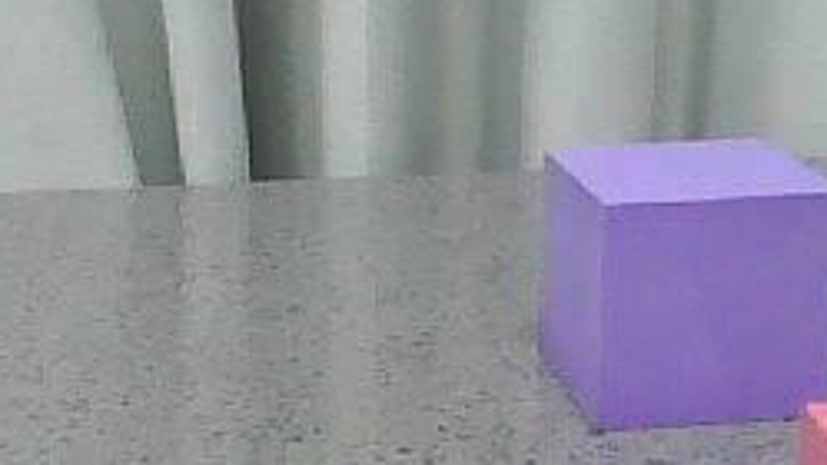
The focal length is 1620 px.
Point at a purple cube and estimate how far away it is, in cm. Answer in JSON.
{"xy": [689, 250], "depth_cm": 39.7}
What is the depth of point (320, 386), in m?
0.444
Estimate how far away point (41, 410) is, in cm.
43.4
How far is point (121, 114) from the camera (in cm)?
65.5
